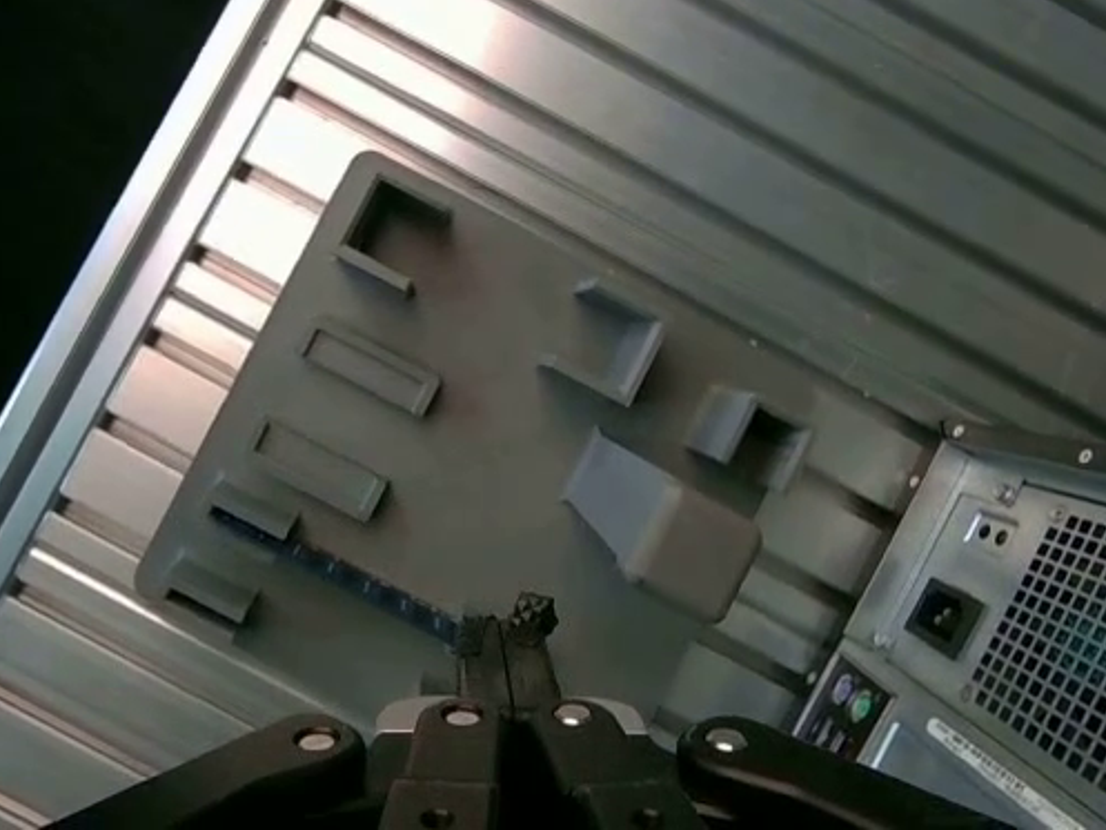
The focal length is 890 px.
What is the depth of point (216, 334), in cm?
37.0
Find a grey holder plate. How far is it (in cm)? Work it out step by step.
Location: (459, 372)
Endpoints: (373, 703), (604, 259)
Span in the image = sqrt((604 - 373)^2 + (703 - 259)^2) = 500 px
True span: about 20.7 cm
Depth = focal length * true span / span in the image = 890 * 20.7 / 500 = 36.8 cm
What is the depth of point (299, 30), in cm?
37.4
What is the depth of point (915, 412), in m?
0.374
